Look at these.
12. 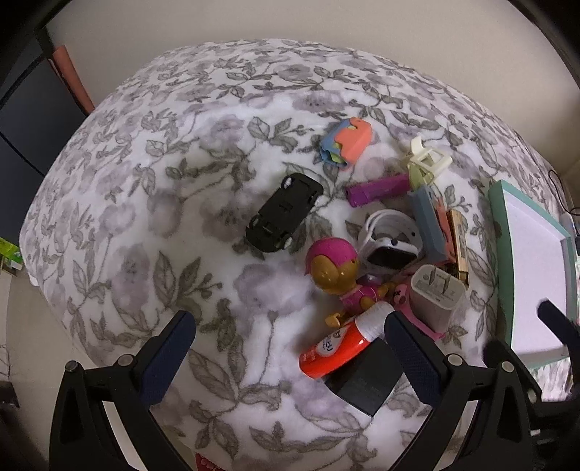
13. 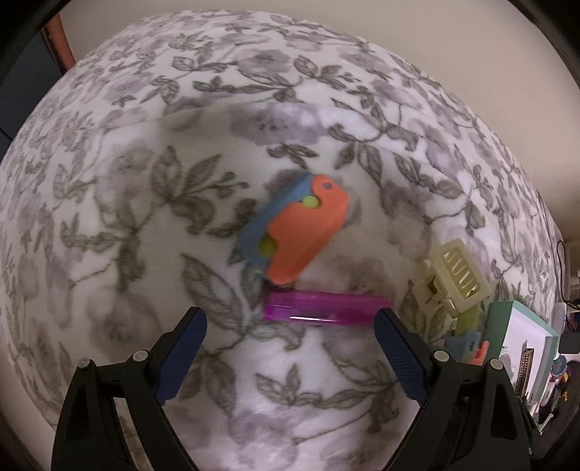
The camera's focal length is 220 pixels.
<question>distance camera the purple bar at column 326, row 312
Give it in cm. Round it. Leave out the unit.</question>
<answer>13</answer>
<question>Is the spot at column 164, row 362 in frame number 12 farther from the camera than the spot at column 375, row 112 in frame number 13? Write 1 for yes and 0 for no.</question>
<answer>0</answer>
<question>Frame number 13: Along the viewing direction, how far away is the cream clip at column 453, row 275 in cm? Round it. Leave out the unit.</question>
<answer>12</answer>
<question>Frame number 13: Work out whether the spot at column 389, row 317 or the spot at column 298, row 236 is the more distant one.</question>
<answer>spot at column 298, row 236</answer>
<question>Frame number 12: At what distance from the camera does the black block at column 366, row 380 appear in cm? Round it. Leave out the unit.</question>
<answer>13</answer>
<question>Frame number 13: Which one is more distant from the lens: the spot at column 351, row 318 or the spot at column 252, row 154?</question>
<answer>spot at column 252, row 154</answer>
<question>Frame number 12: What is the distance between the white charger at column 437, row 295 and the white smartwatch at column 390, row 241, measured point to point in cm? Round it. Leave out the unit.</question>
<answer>5</answer>
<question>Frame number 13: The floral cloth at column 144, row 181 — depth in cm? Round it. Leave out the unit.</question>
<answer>14</answer>
